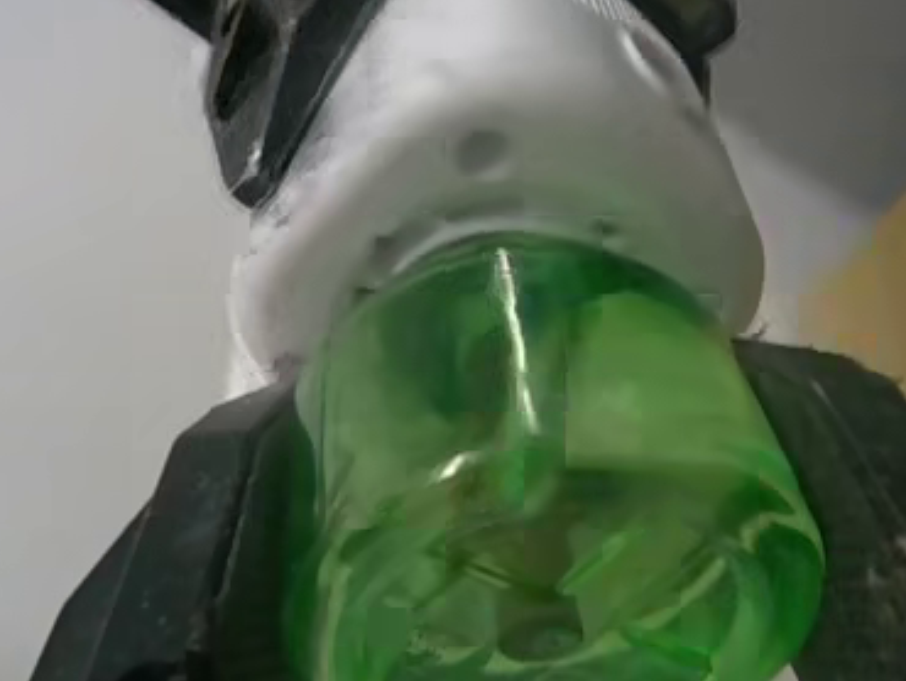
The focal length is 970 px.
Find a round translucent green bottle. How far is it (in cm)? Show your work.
Pixel: (557, 552)
Endpoints: (315, 491), (809, 514)
Size in pixels = √((809 − 315)² + (514 − 491)²) = 495 px
Physical size ≈ 3.8 cm
Depth = focal length × physical size ÷ size in pixels = 970 × 3.8 ÷ 495 = 7.4 cm
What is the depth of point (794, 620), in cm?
7.9
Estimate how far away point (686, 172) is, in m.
0.09
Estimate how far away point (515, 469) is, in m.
0.07
